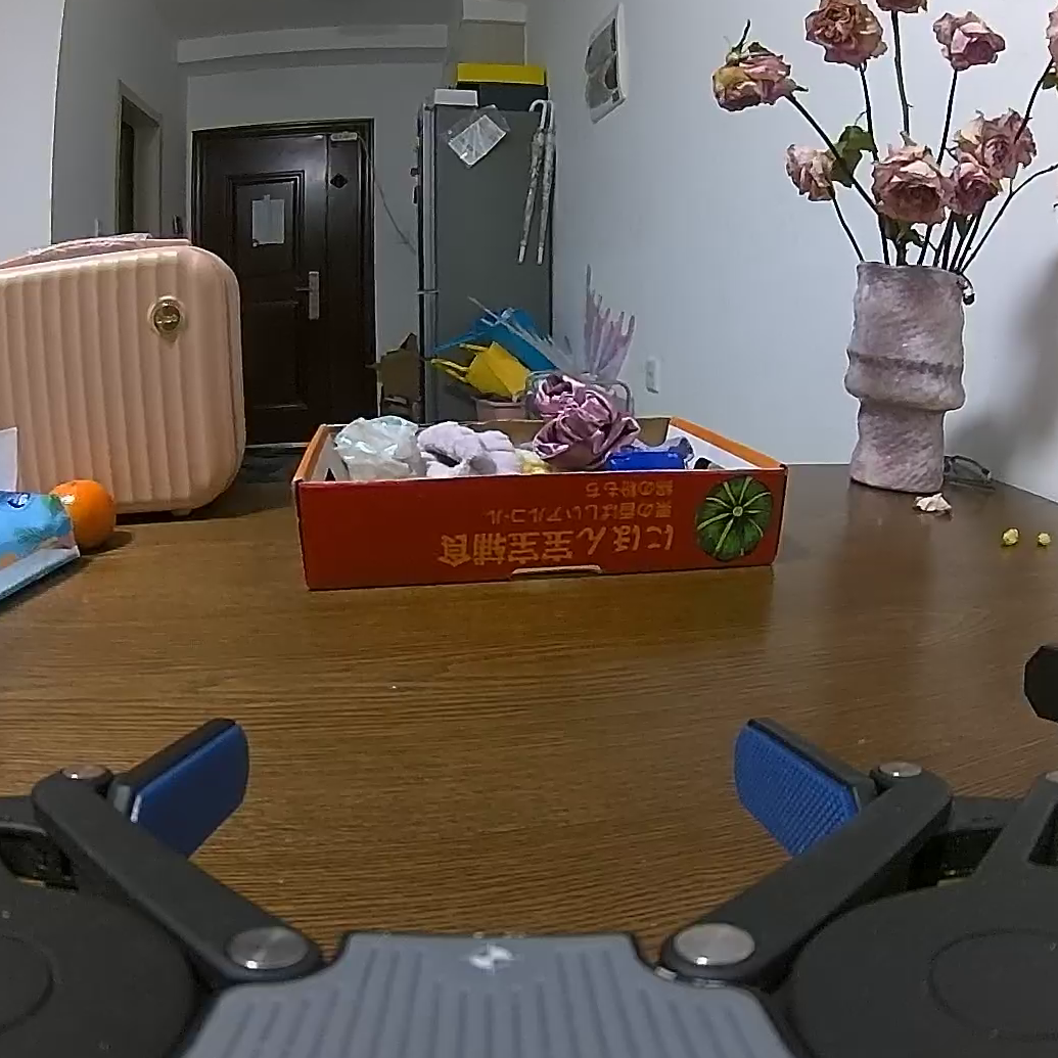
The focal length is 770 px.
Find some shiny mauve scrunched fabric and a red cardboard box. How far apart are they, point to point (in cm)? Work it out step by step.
Shiny mauve scrunched fabric: at (581, 418), depth ~ 52.4 cm
Red cardboard box: at (540, 525), depth ~ 49.0 cm
Gap in the image plane ~ 8.1 cm
Depth gap = 52.4 - 49.0 = 3.4 cm
Total distance = sqrt(gap in the image plane**2 + depth gap**2) = sqrt(8.1**2 + 3.4**2) = 8.8 cm
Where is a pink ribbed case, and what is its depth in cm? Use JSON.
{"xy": [85, 372], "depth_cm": 58.0}
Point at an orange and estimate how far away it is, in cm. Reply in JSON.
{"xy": [85, 510], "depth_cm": 54.7}
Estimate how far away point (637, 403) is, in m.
2.258
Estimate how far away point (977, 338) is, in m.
0.842
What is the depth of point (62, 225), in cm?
245.0
